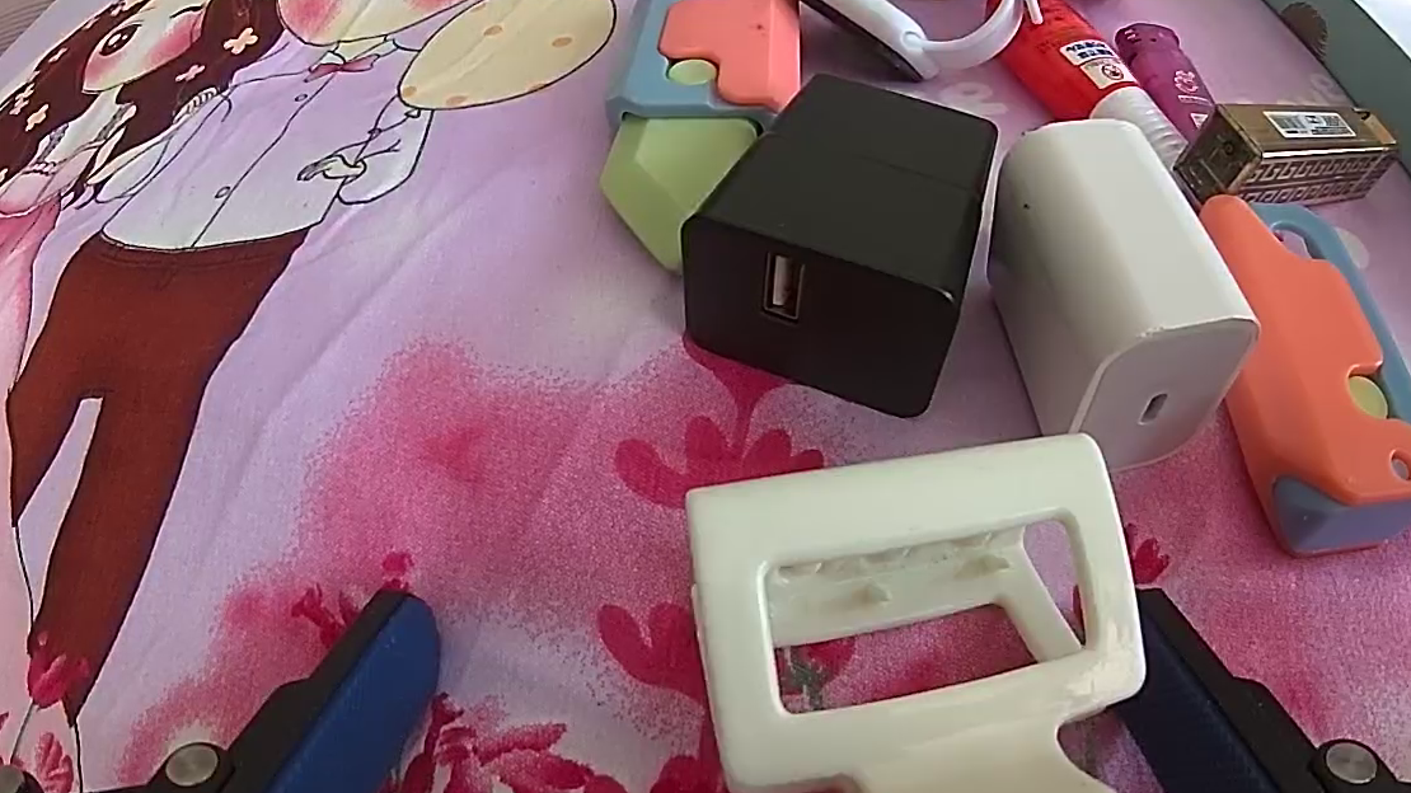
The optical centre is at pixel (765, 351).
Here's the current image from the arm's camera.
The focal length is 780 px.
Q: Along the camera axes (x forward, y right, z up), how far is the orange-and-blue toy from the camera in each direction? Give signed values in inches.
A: (4.2, 3.7, 0.0)
